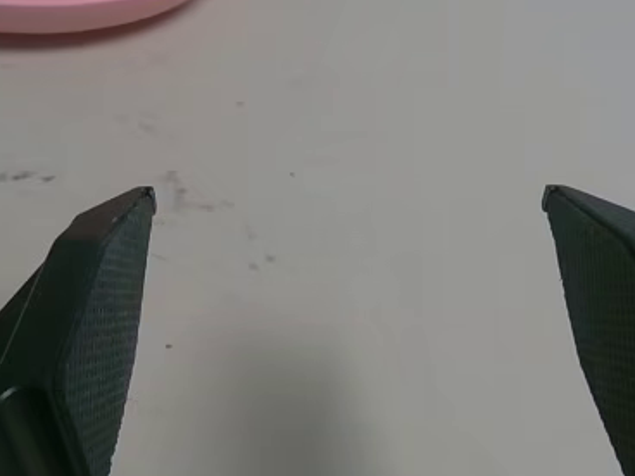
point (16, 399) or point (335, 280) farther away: Point (335, 280)
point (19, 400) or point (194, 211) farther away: Point (194, 211)
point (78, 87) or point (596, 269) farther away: Point (78, 87)
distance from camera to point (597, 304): 4 in
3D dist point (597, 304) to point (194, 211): 5 in
